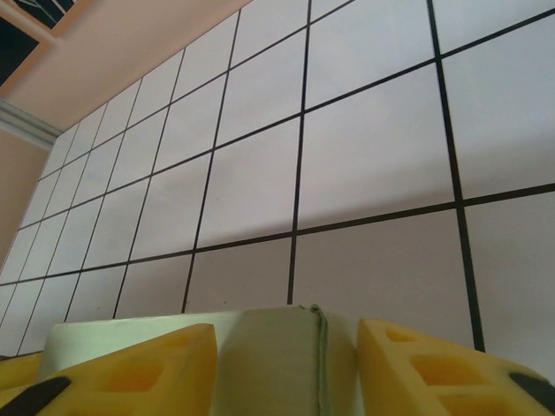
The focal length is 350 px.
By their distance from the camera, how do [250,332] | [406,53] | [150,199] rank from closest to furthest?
[250,332] < [406,53] < [150,199]

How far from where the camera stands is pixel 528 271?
0.15 m

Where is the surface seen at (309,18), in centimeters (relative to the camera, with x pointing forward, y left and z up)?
(31.7, -2.9, 17.2)

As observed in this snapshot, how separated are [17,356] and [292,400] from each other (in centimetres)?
48.7

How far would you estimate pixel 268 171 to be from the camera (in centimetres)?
27.0

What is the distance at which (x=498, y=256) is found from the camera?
0.15m

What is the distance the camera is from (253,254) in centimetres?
24.6

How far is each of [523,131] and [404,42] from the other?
4.22 inches

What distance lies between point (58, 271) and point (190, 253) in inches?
10.22

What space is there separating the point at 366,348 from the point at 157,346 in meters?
0.05

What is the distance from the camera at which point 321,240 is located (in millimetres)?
216

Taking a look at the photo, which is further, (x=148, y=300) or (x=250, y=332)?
(x=148, y=300)

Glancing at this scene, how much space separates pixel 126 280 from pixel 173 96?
0.751 ft

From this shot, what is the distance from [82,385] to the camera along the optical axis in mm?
62

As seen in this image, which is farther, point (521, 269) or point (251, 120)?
point (251, 120)

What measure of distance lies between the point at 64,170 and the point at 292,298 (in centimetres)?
54.1

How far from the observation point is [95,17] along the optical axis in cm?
48.3

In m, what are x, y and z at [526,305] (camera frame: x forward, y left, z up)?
(0.142, -0.102, -0.040)

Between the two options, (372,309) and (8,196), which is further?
(8,196)

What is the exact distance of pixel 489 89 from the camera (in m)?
0.19

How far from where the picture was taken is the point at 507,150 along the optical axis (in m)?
0.17

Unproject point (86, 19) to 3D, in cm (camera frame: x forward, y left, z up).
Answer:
(49.0, 27.0, 26.5)

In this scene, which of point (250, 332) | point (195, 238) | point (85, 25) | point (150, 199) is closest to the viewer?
point (250, 332)
